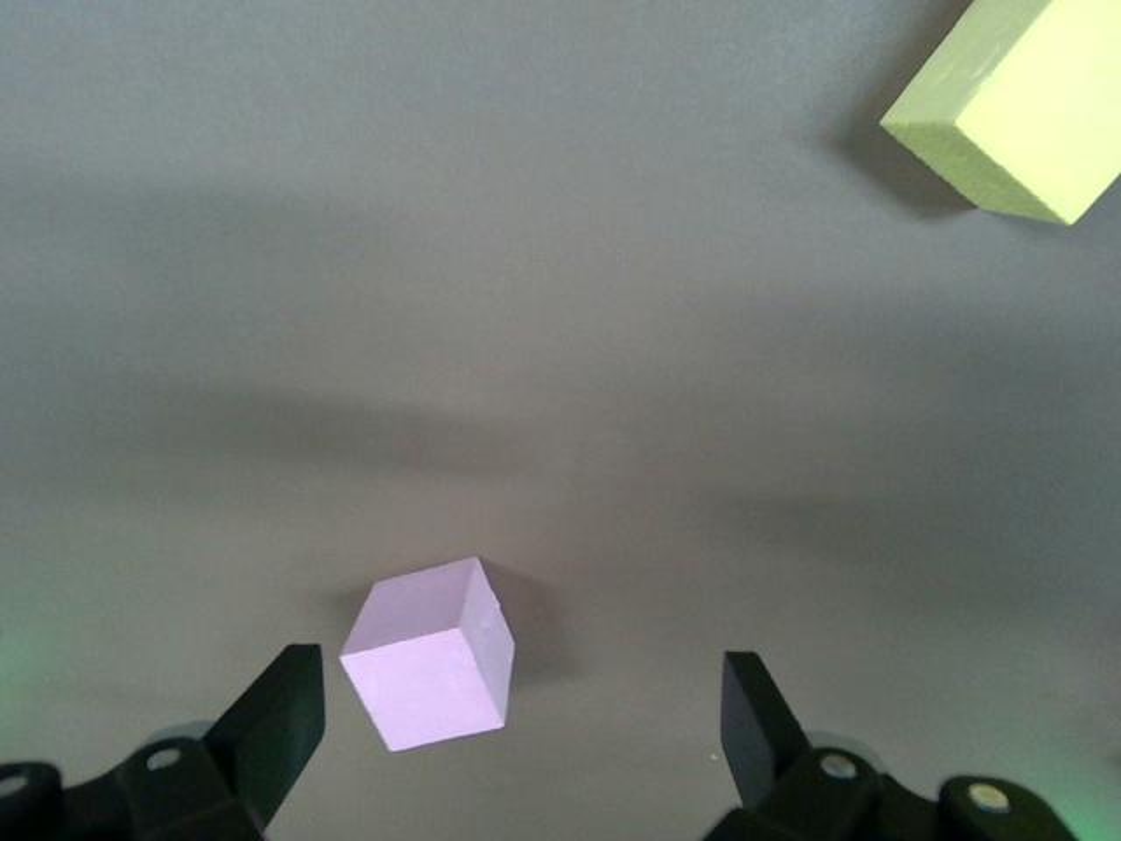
Compute the depth of the pink block @ x=430, y=652 in camera coordinates.
0.301 m
To grasp the pink block @ x=430, y=652, what opening width is needed?
0.085 m
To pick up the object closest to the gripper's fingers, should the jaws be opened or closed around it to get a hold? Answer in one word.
Closed
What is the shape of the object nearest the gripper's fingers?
A cube
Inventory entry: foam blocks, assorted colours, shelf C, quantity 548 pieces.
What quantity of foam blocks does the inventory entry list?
The entry lists 548 pieces.
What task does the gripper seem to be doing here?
It seems to be getting ready to pick up a block.
